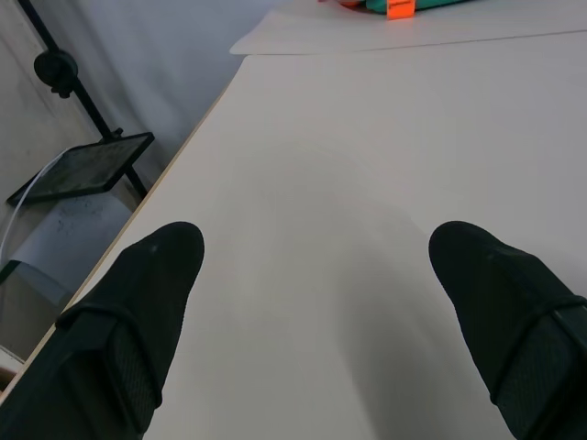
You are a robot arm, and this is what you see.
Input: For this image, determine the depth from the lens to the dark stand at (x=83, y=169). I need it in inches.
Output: 32.9
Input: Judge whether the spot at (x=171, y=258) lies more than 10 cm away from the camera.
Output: No.
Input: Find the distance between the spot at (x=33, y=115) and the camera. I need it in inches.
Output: 33.0
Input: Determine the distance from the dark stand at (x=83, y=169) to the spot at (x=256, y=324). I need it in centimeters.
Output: 84.7
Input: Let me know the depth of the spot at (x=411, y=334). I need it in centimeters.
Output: 13.5
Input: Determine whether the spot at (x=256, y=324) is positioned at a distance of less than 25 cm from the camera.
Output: Yes.
